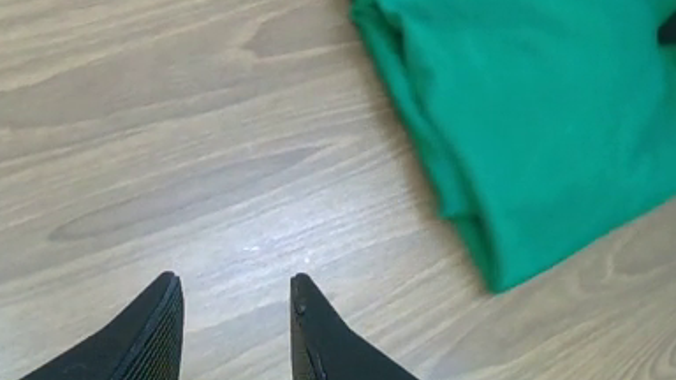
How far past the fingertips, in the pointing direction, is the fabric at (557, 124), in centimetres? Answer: roughly 24.0 cm
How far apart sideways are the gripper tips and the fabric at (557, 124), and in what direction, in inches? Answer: right: 7.8 in
